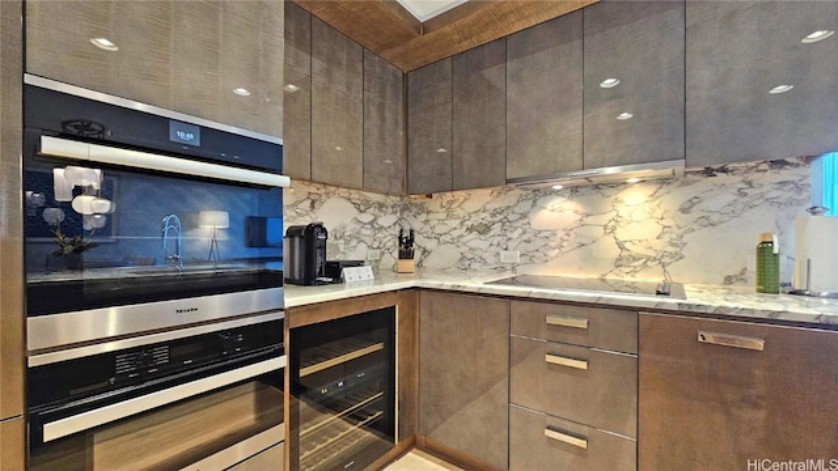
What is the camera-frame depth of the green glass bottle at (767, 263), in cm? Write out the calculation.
Opposite edges: (768, 232), (767, 293)
Actual size parallel to the image plane: about 26.1 cm
Size in pixels = sqrt((768 - 767)^2 + (293 - 232)^2) = 61 px
Focal length: about 360 px
Depth = focal length * actual size / size in pixels = 360 * 26.1 / 61 = 154.0 cm
